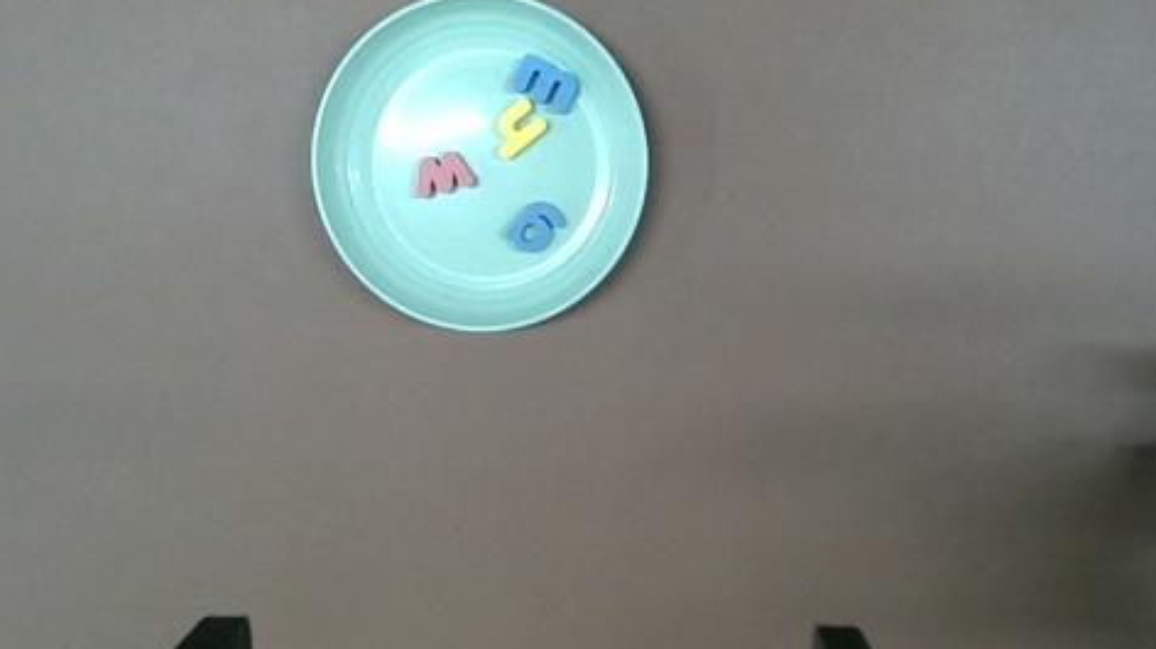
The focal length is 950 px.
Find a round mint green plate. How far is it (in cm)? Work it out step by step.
Location: (442, 219)
Edge pixels: (312, 160), (647, 160)
Size in pixels = 647 - 312 = 335 px
Real size ≈ 19.9 cm
Distance = focal length * real size / size in pixels = 950 * 19.9 / 335 = 56.4 cm
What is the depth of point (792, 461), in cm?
61.1
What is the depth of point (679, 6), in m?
0.57
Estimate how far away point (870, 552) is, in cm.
62.0
